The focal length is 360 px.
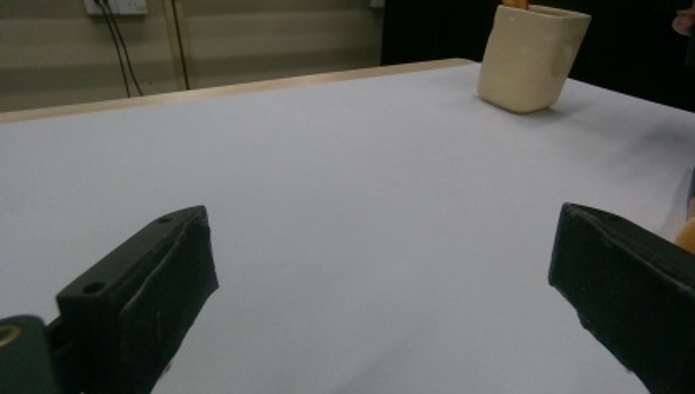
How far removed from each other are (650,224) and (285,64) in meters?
1.585

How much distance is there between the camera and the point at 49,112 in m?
0.389

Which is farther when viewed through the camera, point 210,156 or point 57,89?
point 57,89

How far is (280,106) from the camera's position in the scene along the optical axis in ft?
1.311

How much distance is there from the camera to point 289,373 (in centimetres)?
15.4

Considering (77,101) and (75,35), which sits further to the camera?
(77,101)

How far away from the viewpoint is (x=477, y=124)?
40.0cm

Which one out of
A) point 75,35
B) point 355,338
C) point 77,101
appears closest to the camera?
point 355,338

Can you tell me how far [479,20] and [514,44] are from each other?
98.5 centimetres

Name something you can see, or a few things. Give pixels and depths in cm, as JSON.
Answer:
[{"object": "cup", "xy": [532, 59], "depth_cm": 39.6}]

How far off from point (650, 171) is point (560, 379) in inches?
11.03

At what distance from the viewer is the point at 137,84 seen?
51.02 inches

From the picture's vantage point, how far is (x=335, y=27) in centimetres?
169.0

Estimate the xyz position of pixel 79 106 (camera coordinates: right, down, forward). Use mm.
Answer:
(-308, -104, 410)

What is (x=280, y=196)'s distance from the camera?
0.850 feet

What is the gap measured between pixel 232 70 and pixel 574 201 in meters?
1.485

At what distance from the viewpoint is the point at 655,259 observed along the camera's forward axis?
66 millimetres

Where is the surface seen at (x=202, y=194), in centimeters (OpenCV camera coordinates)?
(-10.2, -0.2, 25.4)
